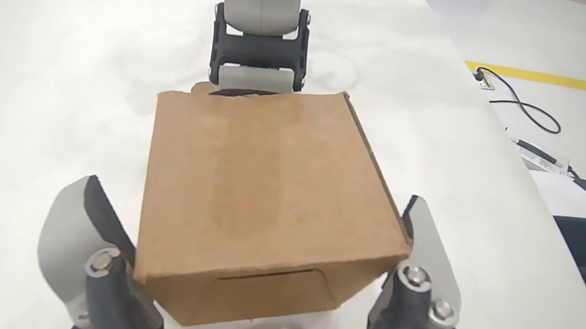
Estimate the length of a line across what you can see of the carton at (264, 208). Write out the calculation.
True span ≈ 8.5 cm
Endpoints: (142, 208), (397, 210)
Apparent span = √((397 - 142)² + (210 - 208)²) = 255 px
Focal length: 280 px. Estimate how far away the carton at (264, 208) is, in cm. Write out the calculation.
Distance from the camera = focal length × true span / apparent span = 280 × 8.5 / 255 = 9.3 cm
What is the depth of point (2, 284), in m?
0.141
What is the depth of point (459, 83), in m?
0.292
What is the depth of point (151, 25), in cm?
31.0
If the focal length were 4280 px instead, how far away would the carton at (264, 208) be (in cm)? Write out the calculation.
Distance from the camera = focal length × true span / apparent span = 4280 × 8.5 / 255 = 142.7 cm
